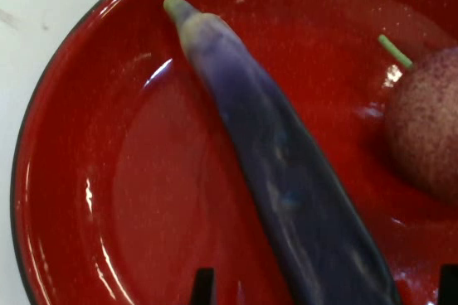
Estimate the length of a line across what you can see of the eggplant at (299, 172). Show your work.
True size: about 3.5 cm
Opposite edges: (252, 195), (327, 160)
Size in pixels = sqrt((327 - 252)^2 + (195 - 160)^2) = 83 px
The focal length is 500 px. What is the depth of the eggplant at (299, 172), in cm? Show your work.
Distance = focal length * true size / size in pixels = 500 * 3.5 / 83 = 21.1 cm
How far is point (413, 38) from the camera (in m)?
0.255
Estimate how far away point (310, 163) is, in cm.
20.9
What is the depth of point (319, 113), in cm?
25.4
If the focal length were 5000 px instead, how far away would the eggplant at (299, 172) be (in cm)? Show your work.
Distance = focal length * true size / size in pixels = 5000 * 3.5 / 83 = 210.8 cm
